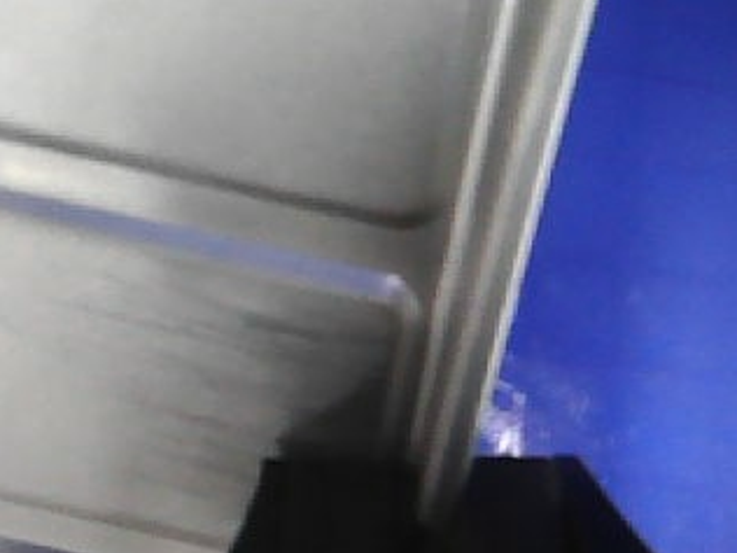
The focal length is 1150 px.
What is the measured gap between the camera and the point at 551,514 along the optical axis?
97 millimetres

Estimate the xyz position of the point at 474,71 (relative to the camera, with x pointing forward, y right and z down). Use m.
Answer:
(0.101, 0.009, -0.018)

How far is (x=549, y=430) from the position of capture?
1.040ft

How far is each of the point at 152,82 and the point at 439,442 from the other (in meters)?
0.043

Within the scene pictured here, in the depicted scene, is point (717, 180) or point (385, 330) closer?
point (385, 330)

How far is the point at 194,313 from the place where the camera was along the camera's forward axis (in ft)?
0.395

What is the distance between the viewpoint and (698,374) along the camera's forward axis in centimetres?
32.4

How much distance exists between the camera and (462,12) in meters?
0.101

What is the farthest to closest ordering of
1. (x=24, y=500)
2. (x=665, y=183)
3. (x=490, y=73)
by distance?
(x=665, y=183) > (x=24, y=500) > (x=490, y=73)

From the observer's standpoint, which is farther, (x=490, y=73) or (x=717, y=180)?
(x=717, y=180)

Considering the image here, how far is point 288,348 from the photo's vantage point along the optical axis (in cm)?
11.9

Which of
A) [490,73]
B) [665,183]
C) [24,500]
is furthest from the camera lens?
[665,183]

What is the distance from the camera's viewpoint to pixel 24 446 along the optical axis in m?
0.137

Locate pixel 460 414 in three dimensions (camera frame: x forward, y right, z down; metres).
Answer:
(0.107, 0.008, 0.013)

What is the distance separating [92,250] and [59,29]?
2.3 centimetres

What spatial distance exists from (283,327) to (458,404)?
2.1 centimetres

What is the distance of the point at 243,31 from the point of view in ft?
0.345

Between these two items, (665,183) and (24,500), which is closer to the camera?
(24,500)

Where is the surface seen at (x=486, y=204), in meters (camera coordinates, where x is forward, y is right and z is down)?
(0.102, 0.010, -0.006)

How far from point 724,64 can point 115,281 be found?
27.1 cm

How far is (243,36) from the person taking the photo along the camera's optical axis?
105mm

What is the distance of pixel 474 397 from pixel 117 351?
1.65 inches

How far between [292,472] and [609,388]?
22.8cm
